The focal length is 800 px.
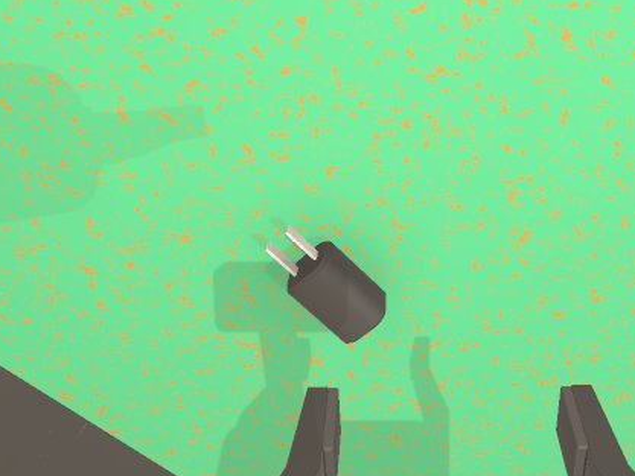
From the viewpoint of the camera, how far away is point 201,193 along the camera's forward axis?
36.5 cm

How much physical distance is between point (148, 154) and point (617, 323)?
0.235 meters

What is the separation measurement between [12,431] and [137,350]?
4.348 feet

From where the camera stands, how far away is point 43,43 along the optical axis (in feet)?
1.106

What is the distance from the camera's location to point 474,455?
16.89 inches

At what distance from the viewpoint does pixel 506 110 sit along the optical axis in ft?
1.092

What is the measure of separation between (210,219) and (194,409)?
115 millimetres

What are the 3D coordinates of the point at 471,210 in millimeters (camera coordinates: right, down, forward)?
(70, -12, 358)

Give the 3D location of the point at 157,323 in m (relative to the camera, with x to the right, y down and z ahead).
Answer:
(-0.078, 0.042, 0.403)

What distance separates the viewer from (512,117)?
0.334 meters

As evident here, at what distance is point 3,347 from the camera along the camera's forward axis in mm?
418

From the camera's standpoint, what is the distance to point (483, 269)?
14.66 inches

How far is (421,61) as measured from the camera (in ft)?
1.070

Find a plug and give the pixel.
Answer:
(332, 288)
